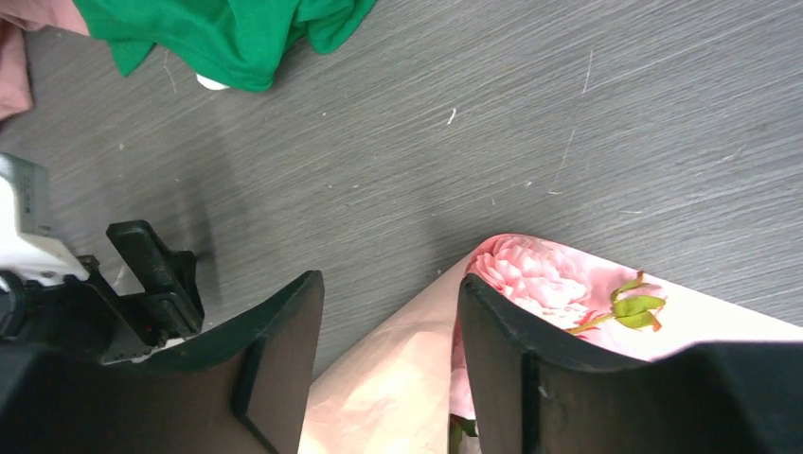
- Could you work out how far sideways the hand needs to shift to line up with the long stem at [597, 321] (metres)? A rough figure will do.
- right 0.12 m
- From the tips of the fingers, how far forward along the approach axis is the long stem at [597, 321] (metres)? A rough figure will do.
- 0.03 m
